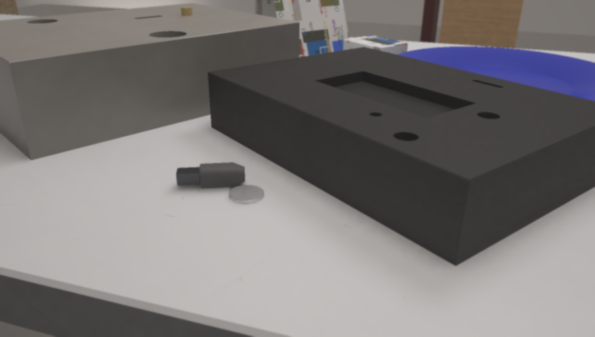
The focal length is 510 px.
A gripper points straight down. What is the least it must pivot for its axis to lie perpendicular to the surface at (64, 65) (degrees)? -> 90
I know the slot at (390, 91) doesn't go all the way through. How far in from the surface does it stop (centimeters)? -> 0.7
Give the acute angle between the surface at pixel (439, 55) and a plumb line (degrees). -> 77
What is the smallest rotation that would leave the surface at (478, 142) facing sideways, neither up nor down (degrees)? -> 90
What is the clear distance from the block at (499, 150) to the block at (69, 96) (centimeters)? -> 2.3
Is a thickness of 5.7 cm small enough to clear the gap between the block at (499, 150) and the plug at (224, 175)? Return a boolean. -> false
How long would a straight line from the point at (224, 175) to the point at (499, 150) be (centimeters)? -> 13.3
